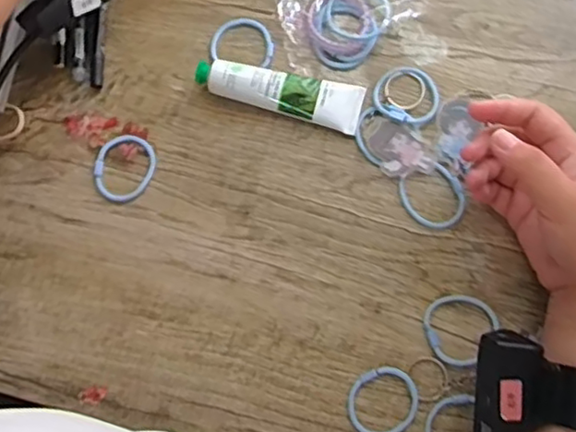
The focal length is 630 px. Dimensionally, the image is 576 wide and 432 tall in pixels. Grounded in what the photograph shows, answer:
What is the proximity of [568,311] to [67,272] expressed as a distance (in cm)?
34.6

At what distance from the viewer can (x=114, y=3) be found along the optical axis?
1.664ft

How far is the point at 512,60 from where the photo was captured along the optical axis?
45.6 centimetres

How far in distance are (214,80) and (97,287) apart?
0.17 metres

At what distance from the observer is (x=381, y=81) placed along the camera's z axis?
464 mm

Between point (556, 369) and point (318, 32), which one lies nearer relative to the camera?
point (556, 369)

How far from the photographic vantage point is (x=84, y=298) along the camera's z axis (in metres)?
0.47

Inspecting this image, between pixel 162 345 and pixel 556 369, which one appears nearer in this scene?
pixel 556 369

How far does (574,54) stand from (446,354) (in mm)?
242

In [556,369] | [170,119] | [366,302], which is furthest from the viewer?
[170,119]

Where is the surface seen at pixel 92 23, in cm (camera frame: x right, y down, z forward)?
(-14.8, -14.8, 50.1)

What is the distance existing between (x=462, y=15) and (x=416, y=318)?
23.2 centimetres

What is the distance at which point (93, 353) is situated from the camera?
46.0 cm

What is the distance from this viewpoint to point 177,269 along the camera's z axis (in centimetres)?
46.2

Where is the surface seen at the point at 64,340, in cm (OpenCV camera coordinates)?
(-15.7, 8.8, 46.5)

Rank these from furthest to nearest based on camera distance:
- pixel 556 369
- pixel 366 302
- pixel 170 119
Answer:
pixel 170 119 → pixel 366 302 → pixel 556 369

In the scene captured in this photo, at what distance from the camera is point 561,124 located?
1.234ft

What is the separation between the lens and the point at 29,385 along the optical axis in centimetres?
46.4

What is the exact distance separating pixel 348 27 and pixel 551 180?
0.20 metres

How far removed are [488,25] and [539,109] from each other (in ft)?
0.37

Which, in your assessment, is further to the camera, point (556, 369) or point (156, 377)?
point (156, 377)

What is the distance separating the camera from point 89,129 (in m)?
0.49

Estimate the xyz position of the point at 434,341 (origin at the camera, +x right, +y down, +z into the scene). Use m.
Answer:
(0.101, 0.086, 0.421)
